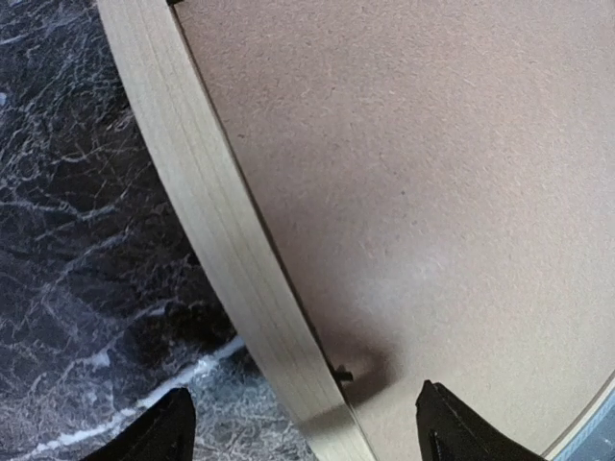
The surface at (76, 133) to the board @ (414, 163), how far? In centimetres, please. Answer: 10.9 centimeters.
Can you tell how far the board @ (414, 163) is from the camera? In centimetres, please. Answer: 9.5 centimeters.
Compute the depth of the surface at (479, 167) in camera coordinates. In centimetres, please. Answer: 10.2 centimeters.
Tell me the distance from the camera to the surface at (537, 21). In centimetres, please. Answer: 10.2 centimeters.
